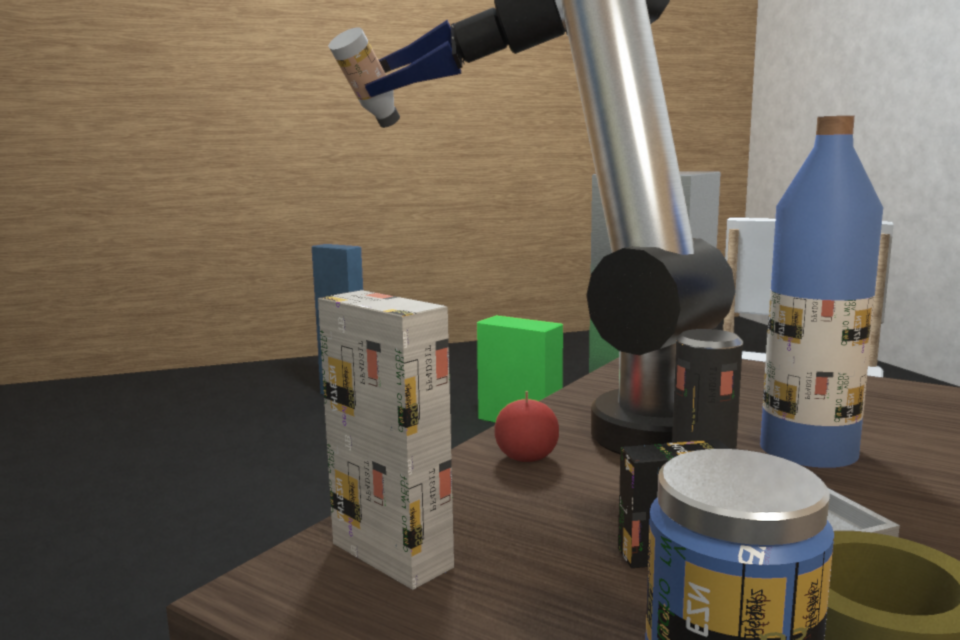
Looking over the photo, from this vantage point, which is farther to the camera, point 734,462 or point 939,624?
point 939,624

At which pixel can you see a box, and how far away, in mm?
(389, 432), 504 mm

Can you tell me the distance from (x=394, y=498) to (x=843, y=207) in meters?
0.445

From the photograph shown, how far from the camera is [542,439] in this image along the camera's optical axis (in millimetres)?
698

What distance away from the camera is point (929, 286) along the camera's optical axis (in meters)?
3.500

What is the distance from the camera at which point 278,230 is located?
12.754 feet

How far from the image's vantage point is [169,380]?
12.029 ft

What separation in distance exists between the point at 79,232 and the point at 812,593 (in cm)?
389.7

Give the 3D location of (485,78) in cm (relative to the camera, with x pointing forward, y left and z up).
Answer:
(405.3, -2.9, 127.2)

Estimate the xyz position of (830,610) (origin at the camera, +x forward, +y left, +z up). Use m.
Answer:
(0.407, -0.185, -0.154)

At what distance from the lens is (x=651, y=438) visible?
713mm

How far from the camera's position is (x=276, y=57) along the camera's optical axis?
3721 mm

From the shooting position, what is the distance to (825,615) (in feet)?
1.100

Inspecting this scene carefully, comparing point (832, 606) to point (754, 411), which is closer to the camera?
point (832, 606)

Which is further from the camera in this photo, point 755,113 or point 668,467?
point 755,113

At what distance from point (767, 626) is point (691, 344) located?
328 mm

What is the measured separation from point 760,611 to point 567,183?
411.2 cm

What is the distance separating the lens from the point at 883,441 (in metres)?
0.759

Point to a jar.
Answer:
(738,549)
